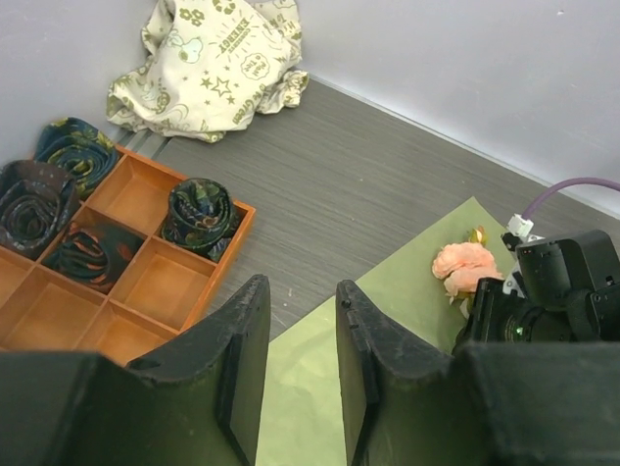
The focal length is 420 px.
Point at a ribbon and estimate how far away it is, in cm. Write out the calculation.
Position in the image: (74, 147)
Endpoints: (46, 127), (105, 176)
Size in the image = sqrt((105 - 46)**2 + (176 - 127)**2) = 77 px
Actual size ~ 8.7 cm
Depth = focal length * actual size / size in the image = 420 * 8.7 / 77 = 47.5 cm
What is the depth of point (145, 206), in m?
0.533
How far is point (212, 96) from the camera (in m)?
0.556
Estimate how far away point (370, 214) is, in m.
0.605
